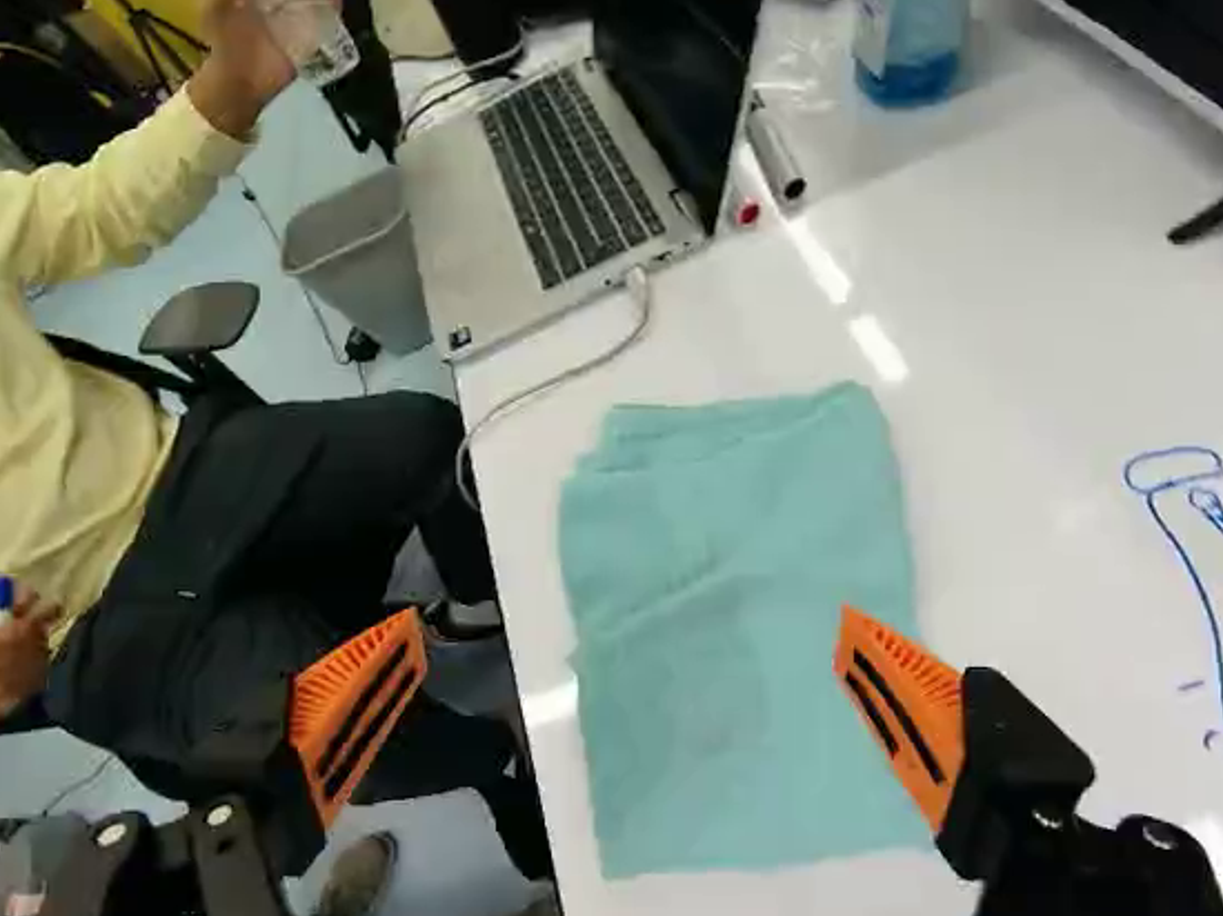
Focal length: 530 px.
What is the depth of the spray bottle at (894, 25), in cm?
35.7
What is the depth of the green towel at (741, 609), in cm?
27.0
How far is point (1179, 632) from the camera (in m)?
0.229
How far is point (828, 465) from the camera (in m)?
0.282
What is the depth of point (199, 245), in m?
2.200
